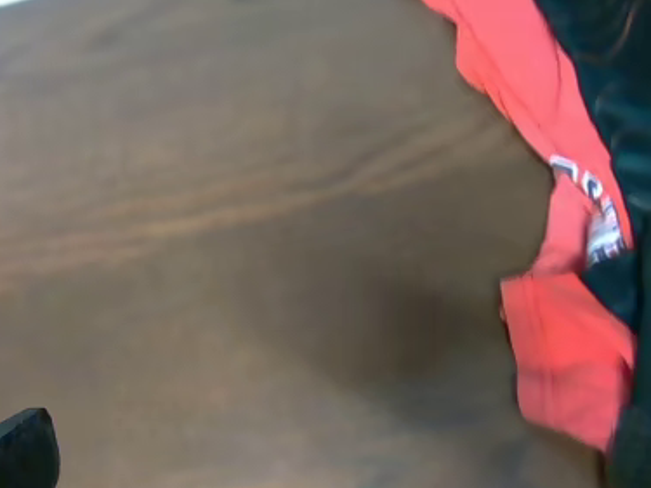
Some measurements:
**Question:** Please tell me the depth of point (106, 323) as seen from the camera.
**Answer:** 14.5 inches

**Question:** distance from camera to point (139, 240)?
**Answer:** 15.6 inches

**Question:** At what distance from the camera does point (30, 337) appear?
**Answer:** 14.5 inches

**Question:** Not the pixel distance, the real one: how far is point (30, 337) from point (426, 61)?
**Answer:** 13.9 inches

**Question:** Please estimate how far point (106, 323) lies from point (139, 240).
**Answer:** 2.5 inches

**Question:** Which would the camera see as farther away: point (238, 398) or point (448, 42)?
**Answer:** Point (448, 42)

